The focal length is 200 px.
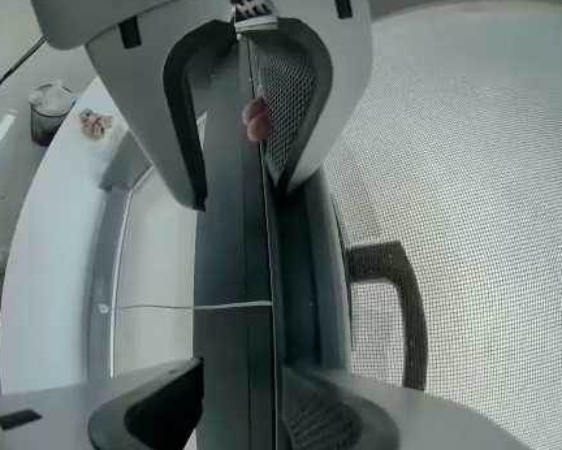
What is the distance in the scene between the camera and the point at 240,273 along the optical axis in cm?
12.4

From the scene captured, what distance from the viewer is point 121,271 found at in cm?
48.2

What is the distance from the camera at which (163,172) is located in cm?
8.3

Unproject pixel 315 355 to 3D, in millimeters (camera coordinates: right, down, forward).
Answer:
(22, 70, 93)

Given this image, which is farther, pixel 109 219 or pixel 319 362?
pixel 109 219

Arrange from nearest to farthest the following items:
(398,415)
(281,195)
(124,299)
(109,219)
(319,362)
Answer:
1. (398,415)
2. (319,362)
3. (281,195)
4. (124,299)
5. (109,219)

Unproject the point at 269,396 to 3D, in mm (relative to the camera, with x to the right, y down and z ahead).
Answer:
(-2, 97, 87)

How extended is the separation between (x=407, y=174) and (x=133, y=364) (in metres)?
0.640

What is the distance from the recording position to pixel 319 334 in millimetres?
97

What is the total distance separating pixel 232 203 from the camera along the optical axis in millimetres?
150

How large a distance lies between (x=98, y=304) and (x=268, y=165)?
2.188 feet

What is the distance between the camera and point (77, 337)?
33.4cm

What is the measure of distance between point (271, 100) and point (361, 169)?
111 mm

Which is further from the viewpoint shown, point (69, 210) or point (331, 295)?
point (69, 210)

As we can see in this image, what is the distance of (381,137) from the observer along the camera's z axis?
0.619 feet

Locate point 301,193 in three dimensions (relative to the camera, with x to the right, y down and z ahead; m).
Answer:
(0.013, -0.021, 0.132)

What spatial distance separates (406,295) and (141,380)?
14.8 centimetres

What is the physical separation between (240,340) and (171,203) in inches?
17.72

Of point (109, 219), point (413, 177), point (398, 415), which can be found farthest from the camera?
point (109, 219)

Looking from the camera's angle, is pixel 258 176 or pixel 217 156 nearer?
pixel 258 176

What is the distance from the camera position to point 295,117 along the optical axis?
0.308ft

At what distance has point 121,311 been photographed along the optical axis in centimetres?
41.8

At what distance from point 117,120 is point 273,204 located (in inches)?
38.61
